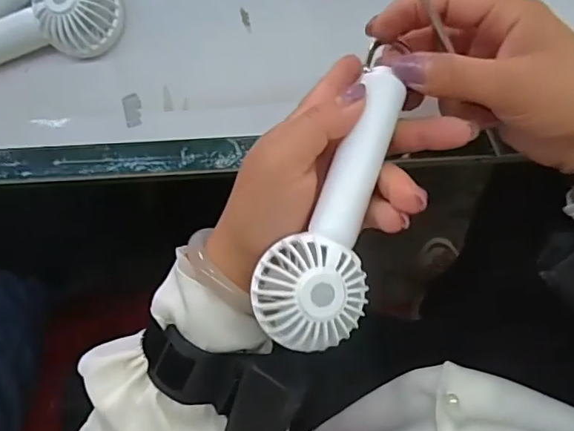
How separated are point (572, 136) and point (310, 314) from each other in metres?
0.158

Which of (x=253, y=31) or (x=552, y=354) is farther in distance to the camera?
(x=253, y=31)

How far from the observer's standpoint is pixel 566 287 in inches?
10.41

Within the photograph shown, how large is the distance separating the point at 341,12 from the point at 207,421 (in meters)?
0.278

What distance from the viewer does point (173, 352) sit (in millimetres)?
276

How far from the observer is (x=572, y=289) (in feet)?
0.866

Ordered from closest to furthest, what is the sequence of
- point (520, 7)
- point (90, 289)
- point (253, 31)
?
1. point (520, 7)
2. point (253, 31)
3. point (90, 289)

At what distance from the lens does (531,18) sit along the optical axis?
24.9 centimetres

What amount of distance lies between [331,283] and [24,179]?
27.0cm

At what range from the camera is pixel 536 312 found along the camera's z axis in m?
0.332

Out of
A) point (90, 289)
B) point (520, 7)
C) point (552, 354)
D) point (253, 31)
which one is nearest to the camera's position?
point (520, 7)

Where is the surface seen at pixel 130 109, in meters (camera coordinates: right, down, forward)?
(-0.110, -0.074, 0.383)

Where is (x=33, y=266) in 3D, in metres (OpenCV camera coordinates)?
(-0.338, 0.072, 0.706)

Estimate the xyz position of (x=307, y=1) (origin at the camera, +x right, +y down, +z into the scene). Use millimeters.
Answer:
(16, -145, 366)

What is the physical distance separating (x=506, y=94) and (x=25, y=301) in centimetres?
63.1

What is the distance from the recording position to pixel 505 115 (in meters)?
0.252

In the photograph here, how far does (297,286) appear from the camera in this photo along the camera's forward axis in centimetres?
23.6

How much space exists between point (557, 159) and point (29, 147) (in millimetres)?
360

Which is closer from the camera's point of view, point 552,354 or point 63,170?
point 552,354

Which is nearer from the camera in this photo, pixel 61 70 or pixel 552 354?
pixel 552 354

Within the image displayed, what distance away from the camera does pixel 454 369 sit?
0.326m

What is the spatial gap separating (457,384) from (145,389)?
19.5cm

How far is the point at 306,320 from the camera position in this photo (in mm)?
236
